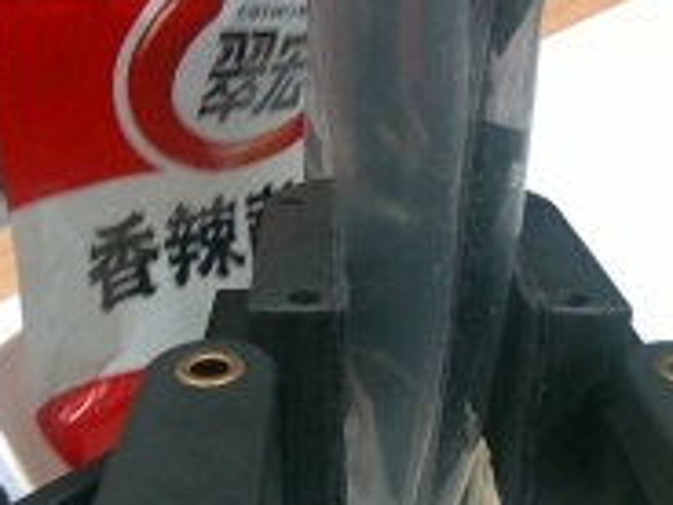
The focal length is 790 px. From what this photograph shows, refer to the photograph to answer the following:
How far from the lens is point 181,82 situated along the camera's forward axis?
21.2 cm

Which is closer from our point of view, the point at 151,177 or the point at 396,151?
the point at 396,151

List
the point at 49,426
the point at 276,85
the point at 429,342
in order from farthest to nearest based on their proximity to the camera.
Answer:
the point at 276,85 > the point at 49,426 > the point at 429,342

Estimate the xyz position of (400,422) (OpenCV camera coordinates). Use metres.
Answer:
(0.007, 0.020, 0.090)

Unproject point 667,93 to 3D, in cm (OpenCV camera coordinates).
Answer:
(21.6, -10.4, 51.7)

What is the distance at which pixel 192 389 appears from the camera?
73 mm

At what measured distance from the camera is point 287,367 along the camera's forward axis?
0.083m

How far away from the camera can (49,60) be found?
0.609 feet

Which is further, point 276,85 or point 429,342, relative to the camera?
point 276,85

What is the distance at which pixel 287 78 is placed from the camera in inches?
9.33

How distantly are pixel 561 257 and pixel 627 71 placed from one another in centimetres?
50.2

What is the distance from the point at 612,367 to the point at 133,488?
4.9 cm

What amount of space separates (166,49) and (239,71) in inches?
0.96

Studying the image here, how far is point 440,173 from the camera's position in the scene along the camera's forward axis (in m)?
0.081

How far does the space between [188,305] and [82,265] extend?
0.126 feet

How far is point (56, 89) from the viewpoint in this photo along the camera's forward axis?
0.623ft

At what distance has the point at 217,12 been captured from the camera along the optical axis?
0.210m

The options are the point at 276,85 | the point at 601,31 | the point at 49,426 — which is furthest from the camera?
the point at 601,31

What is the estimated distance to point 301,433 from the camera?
0.085m

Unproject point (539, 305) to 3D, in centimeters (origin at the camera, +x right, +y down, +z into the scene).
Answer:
(2.1, 0.6, 8.2)

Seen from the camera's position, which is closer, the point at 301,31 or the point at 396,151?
the point at 396,151

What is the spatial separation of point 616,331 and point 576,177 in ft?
1.255
